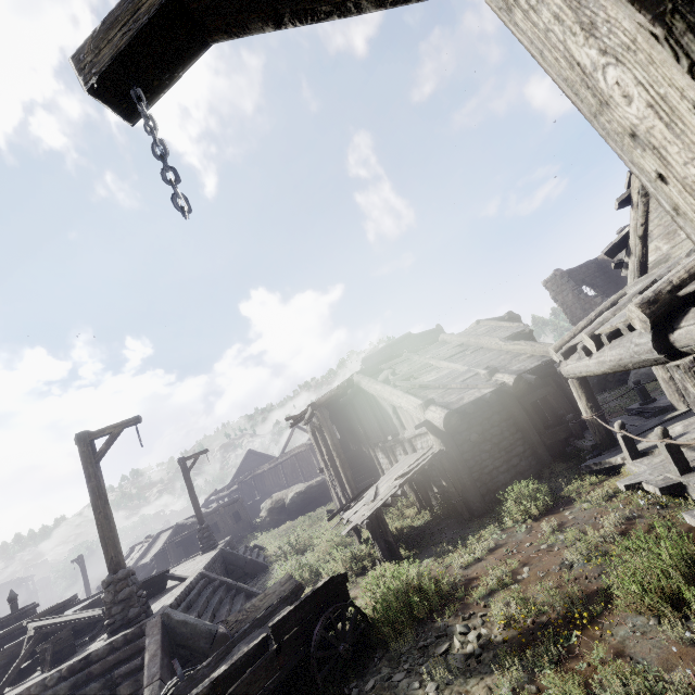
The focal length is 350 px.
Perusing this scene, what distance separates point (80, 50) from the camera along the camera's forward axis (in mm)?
1304

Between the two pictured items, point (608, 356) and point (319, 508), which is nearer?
point (608, 356)

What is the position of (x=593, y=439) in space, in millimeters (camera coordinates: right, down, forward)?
(6403, 2389, 9047)

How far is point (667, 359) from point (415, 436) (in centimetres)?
759

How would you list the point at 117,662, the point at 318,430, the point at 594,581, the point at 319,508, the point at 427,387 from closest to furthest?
the point at 594,581 < the point at 117,662 < the point at 427,387 < the point at 318,430 < the point at 319,508

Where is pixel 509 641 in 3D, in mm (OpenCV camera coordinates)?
(2028, 3669, 4340)

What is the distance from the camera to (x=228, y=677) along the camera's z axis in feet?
15.0

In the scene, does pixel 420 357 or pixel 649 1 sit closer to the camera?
pixel 649 1

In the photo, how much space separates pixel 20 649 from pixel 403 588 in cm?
1078

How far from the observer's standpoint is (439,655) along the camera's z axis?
4.72 m

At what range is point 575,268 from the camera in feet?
93.5

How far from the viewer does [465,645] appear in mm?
4688

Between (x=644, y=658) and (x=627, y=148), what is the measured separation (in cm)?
485

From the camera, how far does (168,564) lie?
28.3m

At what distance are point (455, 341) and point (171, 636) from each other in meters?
13.4

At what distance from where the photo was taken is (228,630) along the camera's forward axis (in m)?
6.23

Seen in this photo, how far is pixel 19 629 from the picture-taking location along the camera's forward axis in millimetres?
10328

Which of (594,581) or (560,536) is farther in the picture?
(560,536)

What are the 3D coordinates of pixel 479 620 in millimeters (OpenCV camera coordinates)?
(1888, 3908, 4973)

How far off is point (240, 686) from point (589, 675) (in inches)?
165

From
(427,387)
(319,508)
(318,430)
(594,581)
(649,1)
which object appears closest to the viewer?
(649,1)

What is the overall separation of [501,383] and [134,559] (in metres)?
32.0

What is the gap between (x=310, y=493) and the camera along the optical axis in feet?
88.1
